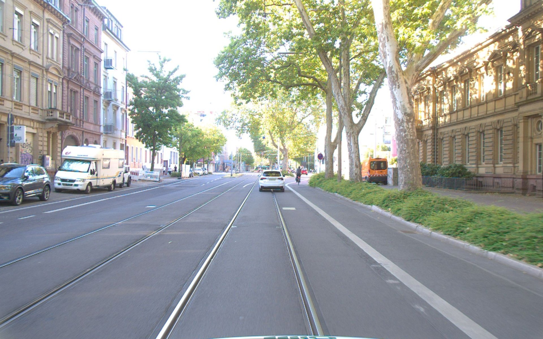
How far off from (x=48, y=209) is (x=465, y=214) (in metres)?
14.3

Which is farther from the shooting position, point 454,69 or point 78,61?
point 78,61

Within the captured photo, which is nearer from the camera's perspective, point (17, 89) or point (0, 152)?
point (0, 152)

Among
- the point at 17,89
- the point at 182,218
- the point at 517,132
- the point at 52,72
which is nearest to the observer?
the point at 182,218

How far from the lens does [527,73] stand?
26.7 meters

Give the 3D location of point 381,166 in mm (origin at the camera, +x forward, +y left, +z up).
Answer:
(43732, -10061, 22)

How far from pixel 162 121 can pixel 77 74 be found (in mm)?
12519

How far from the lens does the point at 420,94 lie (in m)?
45.3

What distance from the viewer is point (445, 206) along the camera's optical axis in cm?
1297

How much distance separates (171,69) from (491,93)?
1300 inches

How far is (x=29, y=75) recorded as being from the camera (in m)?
32.4

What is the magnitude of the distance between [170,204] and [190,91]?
3583 cm

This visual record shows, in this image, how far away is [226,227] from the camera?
39.0ft

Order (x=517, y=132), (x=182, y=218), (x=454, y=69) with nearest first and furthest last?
(x=182, y=218), (x=517, y=132), (x=454, y=69)

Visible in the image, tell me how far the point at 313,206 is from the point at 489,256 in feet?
33.8

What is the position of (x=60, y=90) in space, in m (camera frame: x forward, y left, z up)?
(37.26, 17.60, 5.95)

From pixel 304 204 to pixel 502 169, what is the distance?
1817 centimetres

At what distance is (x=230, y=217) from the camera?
45.7 ft

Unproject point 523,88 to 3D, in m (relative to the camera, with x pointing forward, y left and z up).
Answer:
(26.93, -14.61, 4.39)

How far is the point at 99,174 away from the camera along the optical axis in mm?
28983

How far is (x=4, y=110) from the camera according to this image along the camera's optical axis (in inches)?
1133

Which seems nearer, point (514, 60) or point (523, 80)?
point (523, 80)

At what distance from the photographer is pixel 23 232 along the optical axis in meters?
10.6
